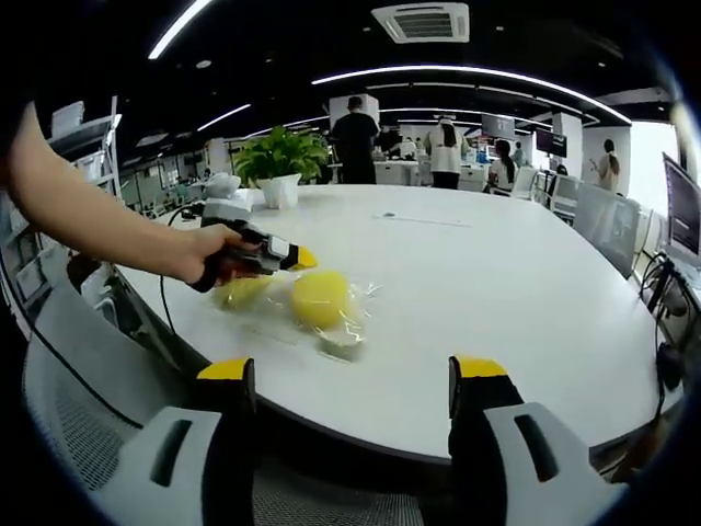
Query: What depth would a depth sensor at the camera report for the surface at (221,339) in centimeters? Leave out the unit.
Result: 25.4
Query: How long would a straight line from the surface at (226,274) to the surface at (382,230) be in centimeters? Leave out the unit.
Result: 38.6
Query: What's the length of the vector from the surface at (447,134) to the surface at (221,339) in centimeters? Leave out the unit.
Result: 281.0
